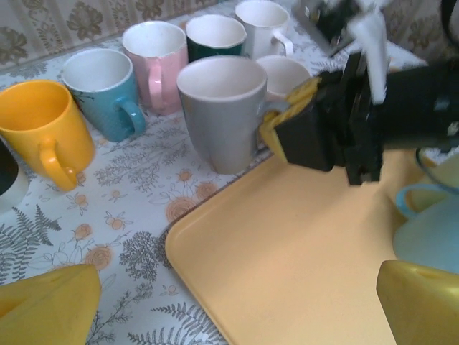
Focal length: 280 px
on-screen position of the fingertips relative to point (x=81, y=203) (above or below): below
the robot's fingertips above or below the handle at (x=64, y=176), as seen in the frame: below
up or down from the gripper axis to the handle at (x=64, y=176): down
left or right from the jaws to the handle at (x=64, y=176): left
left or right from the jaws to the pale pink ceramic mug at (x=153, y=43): left
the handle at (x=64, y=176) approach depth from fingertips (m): 0.19
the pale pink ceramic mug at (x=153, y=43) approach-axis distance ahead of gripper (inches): 14
